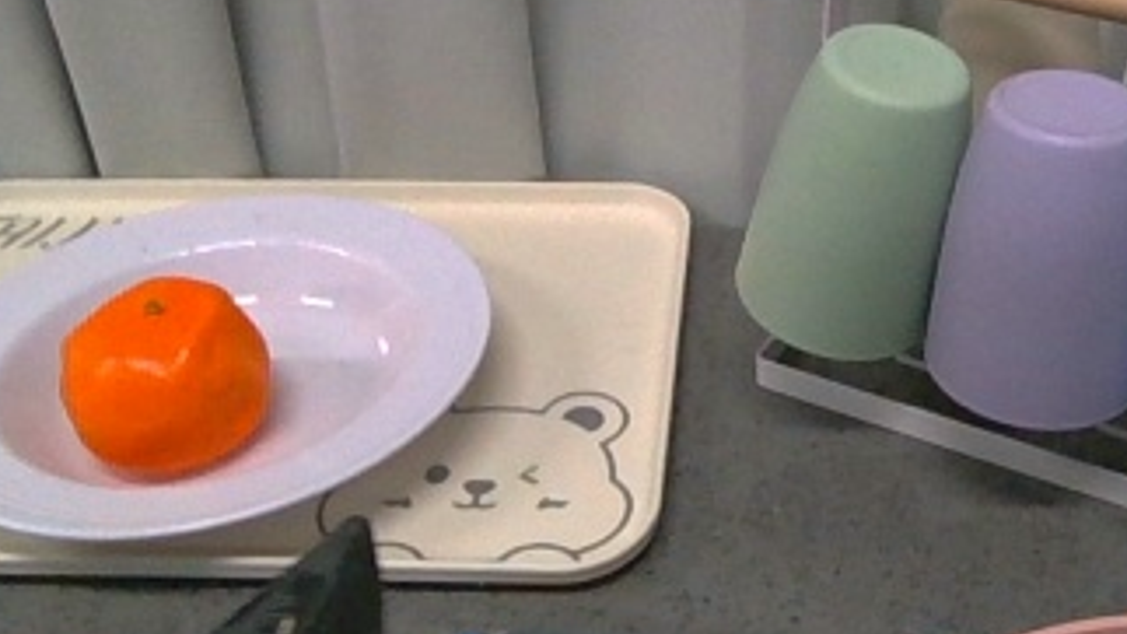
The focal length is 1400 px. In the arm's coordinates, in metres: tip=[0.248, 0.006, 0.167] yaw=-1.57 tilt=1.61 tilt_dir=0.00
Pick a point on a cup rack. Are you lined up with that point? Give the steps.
Cup rack: pixel (1107, 460)
Where the gripper would land, going straight down: below the image
Offset right in the image ≈ 0.124 m
Offset up in the image ≈ 0.345 m
Image right, in the arm's axes = (cos(yaw), sin(yaw)) = (cos(-1.57), sin(-1.57)) = (0.001, -1.000)
Image up, in the arm's axes = (-sin(yaw), cos(yaw)) = (1.000, 0.001)
Move = offset right * image right + offset up * image up = 0.124 * (0.001, -1.000) + 0.345 * (1.000, 0.001) = (0.345, -0.124) m
New position = tip + move = (0.248, 0.006) + (0.345, -0.124) = (0.593, -0.118) m
Length of the move = sqrt(0.345^2 + (-0.124)^2) = 0.367 m
Lined up (within 0.02 m)? 0.367 >= 0.02, so no
